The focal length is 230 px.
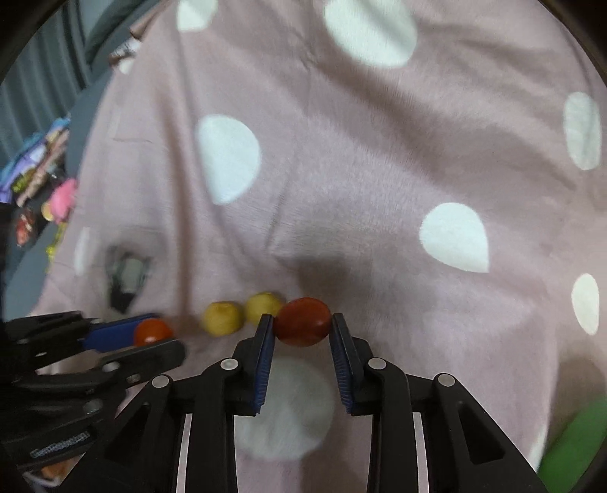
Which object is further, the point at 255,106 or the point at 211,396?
the point at 255,106

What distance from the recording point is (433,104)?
122mm

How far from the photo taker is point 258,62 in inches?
5.96

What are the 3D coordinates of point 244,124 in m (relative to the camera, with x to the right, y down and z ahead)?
(-0.048, -0.112, 0.165)

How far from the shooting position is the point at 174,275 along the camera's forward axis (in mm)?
159

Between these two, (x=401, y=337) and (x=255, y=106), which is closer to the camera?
(x=401, y=337)

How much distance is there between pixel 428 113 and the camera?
0.129 m

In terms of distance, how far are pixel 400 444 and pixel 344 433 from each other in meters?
0.092

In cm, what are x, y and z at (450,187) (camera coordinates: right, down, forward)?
(12.6, -6.2, 16.3)

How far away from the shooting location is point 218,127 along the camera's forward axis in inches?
6.48

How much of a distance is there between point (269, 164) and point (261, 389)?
0.156m

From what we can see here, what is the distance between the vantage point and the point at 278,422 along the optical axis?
0.406 feet

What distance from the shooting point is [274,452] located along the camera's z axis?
0.110 meters

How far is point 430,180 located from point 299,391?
0.627 ft

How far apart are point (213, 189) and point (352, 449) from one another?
0.217m

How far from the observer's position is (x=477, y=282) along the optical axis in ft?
0.430

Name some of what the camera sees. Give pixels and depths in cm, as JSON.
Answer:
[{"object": "yellow fruits", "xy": [222, 317], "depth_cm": 15.3}]

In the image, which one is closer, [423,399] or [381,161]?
[423,399]
